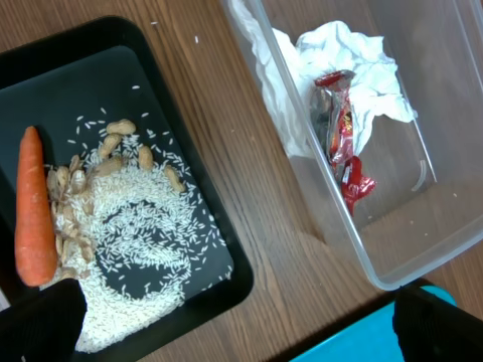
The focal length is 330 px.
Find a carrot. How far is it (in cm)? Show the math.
Position in the image: (36, 256)
Endpoints: (36, 131), (36, 286)
Apparent size = 286 - 131 = 155 px
Physical size ≈ 13.2 cm
Distance = focal length · physical size / apparent size = 330 · 13.2 / 155 = 28.1 cm
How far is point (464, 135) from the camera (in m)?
0.334
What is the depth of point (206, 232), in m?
0.326
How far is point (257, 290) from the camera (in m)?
0.345
